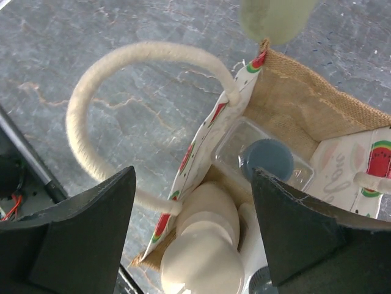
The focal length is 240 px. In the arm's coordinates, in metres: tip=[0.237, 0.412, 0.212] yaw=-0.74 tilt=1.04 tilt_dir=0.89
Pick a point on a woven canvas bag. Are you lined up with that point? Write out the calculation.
Woven canvas bag: at (305, 104)
Going straight down, the gripper lands at: (204, 179)
Gap right in the image ≈ 0.110 m
Gap up in the image ≈ 0.076 m
Image right, in the arm's axes = (cos(yaw), sin(yaw)) = (cos(-0.74), sin(-0.74)) = (0.738, -0.674)
Image up, in the arm's axes = (-sin(yaw), cos(yaw)) = (0.674, 0.738)
Move = gap right × image right + gap up × image up = 0.110 × (0.738, -0.674) + 0.076 × (0.674, 0.738) = (0.132, -0.018) m
Target = tip + move = (0.237, 0.412) + (0.132, -0.018) = (0.369, 0.394) m
Length of the move = √(0.132² + (-0.018)²) = 0.133 m
Lined up (within 0.02 m)? 0.133 ≥ 0.02, so no
